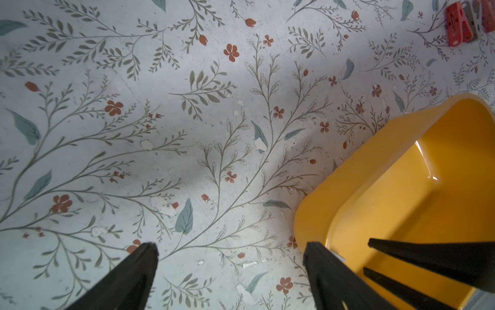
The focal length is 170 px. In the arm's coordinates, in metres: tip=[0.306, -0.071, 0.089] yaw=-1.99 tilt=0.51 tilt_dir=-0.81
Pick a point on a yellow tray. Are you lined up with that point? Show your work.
Yellow tray: at (411, 190)
Spot straight below the gripper: (221, 203)
Error right in the picture ≈ 0.266 m
Error up in the picture ≈ 0.002 m
Picture right, in the arm's axes = (cos(yaw), sin(yaw)) = (cos(-1.99), sin(-1.99)) = (-0.407, -0.913)
Picture up, in the arm's axes = (-sin(yaw), cos(yaw)) = (0.913, -0.407)
Move = error right · picture right + error up · picture up = 0.266 · (-0.407, -0.913) + 0.002 · (0.913, -0.407) = (-0.106, -0.244) m
Goal = tip + move = (0.306, -0.071) + (-0.106, -0.244) = (0.200, -0.315) m
Length of the move = √((-0.106)² + (-0.244)²) = 0.266 m
Lined up (within 0.02 m)? 0.266 ≥ 0.02, so no
